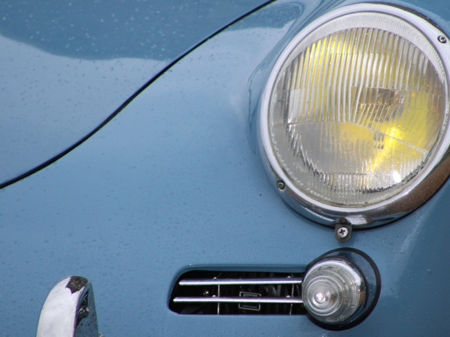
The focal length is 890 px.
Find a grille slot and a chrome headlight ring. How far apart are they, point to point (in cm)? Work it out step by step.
Grille slot: pixel (237, 293), depth ≈ 79.2 cm
Chrome headlight ring: pixel (388, 107), depth ≈ 73.7 cm
Gap in the image plane ≈ 20.6 cm
Depth gap = 79.2 - 73.7 = 5.5 cm
Straight-line distance = √(gap in the image plane² + depth gap²) = √(20.6² + 5.5²) = 21.3 cm
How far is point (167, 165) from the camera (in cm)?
80.9
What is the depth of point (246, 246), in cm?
77.9
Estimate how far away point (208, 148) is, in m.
0.81
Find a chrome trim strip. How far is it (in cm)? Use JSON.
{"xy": [240, 300], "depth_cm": 77.1}
